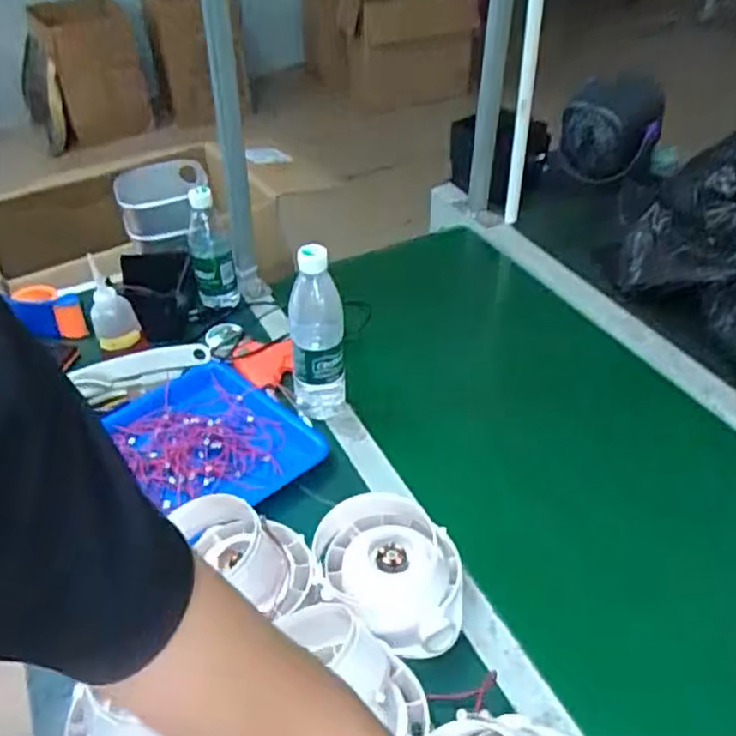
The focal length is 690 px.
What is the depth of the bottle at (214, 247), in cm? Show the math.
Endpoints: (196, 186), (223, 310)
True span ≈ 19.8 cm
Apparent span = √((223 − 196)² + (310 − 186)²) = 127 px
Distance = focal length × true span ÷ apparent span = 690 × 19.8 ÷ 127 = 107.6 cm
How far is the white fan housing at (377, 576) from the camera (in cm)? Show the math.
Endpoints: (324, 516), (458, 639)
True span ≈ 17.8 cm
Apparent span = √((458 − 324)² + (639 − 516)²) = 182 px
Distance = focal length × true span ÷ apparent span = 690 × 17.8 ÷ 182 = 67.5 cm
